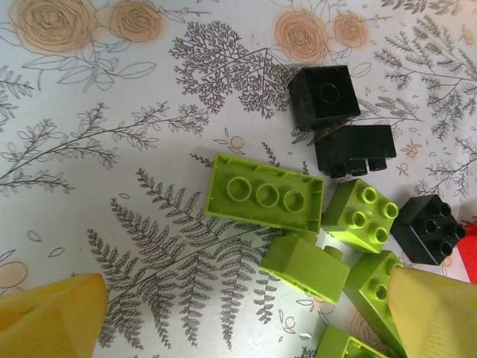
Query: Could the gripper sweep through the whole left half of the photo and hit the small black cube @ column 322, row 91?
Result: No
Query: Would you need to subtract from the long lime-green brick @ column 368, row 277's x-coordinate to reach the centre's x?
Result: Yes
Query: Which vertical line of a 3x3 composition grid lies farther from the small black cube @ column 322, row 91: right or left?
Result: Left
